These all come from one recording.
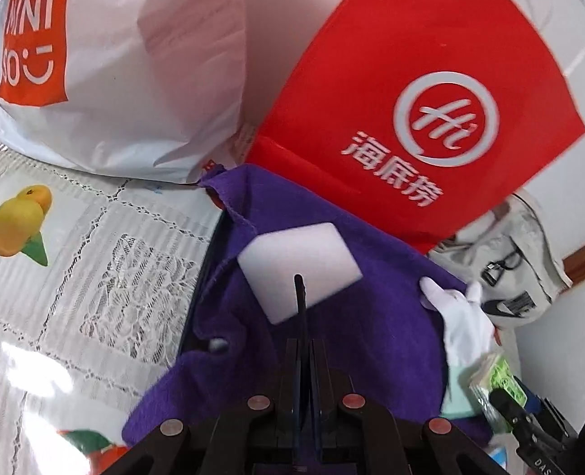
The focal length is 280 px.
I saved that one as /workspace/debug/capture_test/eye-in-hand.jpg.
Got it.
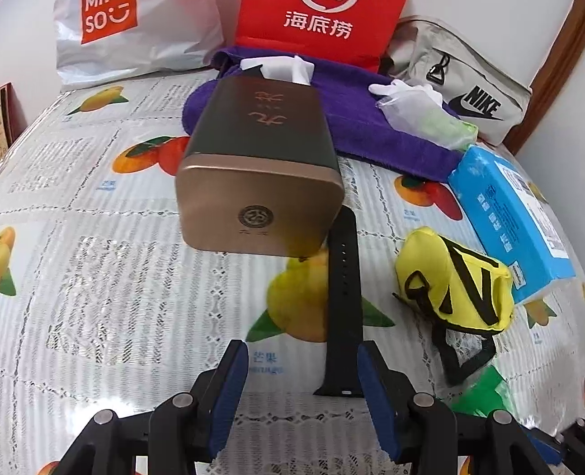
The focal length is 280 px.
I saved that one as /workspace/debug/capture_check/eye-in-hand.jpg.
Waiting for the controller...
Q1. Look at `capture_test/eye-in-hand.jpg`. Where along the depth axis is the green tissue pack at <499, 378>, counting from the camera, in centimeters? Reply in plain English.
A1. 18.4 centimetres from the camera.

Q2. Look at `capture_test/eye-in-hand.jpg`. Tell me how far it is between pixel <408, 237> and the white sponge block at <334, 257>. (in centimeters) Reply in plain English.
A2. Estimated: 11.8 centimetres.

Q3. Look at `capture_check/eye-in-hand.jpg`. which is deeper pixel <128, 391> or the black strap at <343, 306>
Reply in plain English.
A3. The black strap at <343, 306>, by depth.

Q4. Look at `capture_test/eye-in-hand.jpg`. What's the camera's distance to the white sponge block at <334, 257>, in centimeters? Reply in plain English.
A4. About 20.1 centimetres.

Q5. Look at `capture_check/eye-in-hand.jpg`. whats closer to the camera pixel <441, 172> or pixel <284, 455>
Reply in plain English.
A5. Pixel <284, 455>, it seems.

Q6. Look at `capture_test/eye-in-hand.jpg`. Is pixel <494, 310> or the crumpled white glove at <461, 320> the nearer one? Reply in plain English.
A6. the crumpled white glove at <461, 320>

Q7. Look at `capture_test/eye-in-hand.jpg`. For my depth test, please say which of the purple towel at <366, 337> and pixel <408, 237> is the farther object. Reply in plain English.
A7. It would be pixel <408, 237>.

